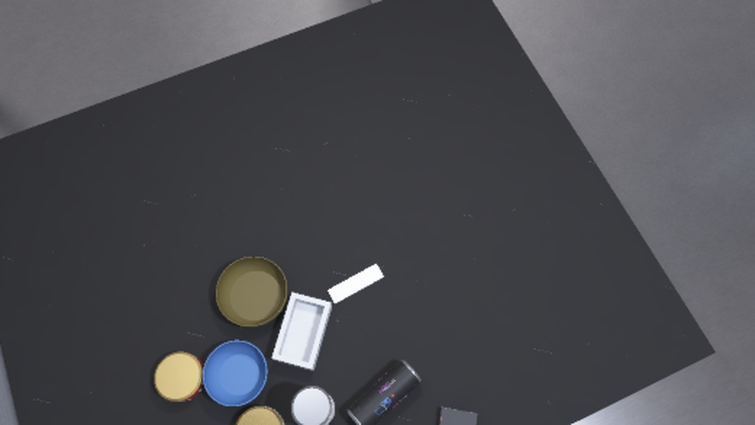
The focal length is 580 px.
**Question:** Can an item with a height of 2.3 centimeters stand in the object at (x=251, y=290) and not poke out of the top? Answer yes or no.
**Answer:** Yes

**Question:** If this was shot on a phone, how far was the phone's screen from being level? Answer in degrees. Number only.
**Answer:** 20

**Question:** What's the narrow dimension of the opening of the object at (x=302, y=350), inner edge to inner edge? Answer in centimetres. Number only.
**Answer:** 5.6

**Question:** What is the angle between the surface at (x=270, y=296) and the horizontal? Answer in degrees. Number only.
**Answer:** 0

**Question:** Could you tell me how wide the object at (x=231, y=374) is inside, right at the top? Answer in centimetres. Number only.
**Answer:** 10.9

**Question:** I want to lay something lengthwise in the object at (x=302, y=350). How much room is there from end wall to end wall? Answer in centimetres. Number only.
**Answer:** 10.5

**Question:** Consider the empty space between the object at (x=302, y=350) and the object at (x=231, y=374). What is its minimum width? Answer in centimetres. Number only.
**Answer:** 1.2

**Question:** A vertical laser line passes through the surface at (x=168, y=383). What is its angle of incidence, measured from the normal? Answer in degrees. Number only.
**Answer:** 0

